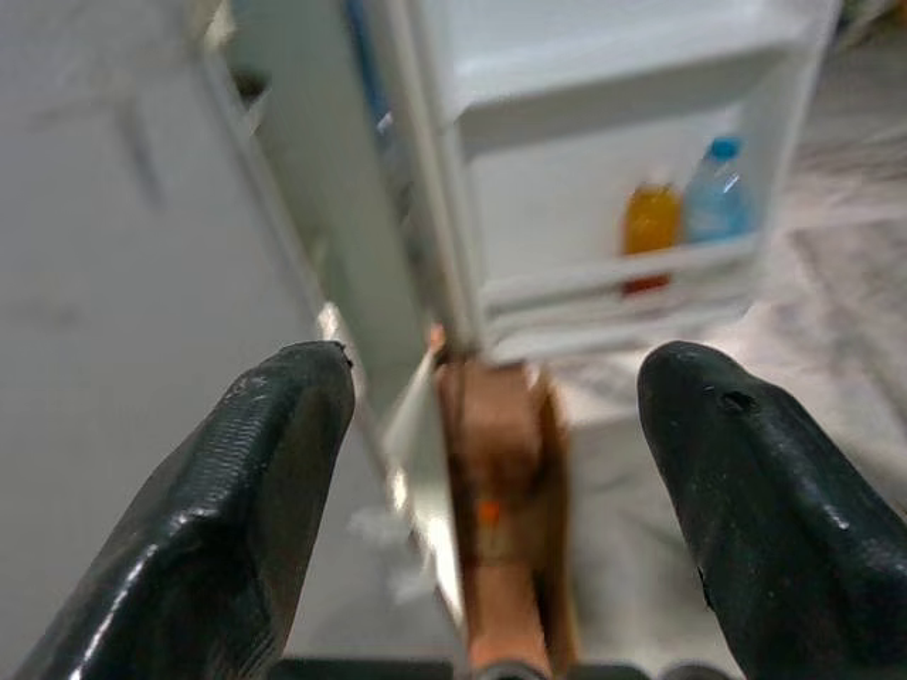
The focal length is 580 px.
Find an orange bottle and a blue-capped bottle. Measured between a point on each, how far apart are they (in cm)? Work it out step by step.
Orange bottle: pixel (654, 218), depth: about 61.2 cm
Blue-capped bottle: pixel (716, 204), depth: about 59.8 cm
Offset across the image: about 6.2 cm
Depth offset = 61.2 - 59.8 = 1.4 cm
Distance = sqrt(offset across the image^2 + depth offset^2) = sqrt(6.2^2 + 1.4^2) = 6.4 cm
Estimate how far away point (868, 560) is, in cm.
5.6
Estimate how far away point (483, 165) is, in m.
0.59
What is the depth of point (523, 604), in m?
0.76
